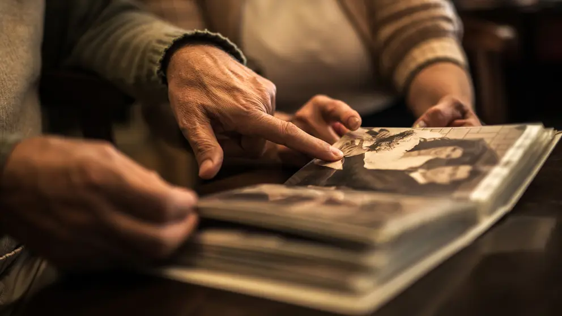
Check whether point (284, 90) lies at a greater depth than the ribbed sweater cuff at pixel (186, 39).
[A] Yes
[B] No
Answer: A
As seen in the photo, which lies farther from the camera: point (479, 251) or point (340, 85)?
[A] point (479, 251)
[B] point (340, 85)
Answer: B
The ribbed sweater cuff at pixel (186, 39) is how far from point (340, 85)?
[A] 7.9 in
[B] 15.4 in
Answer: B
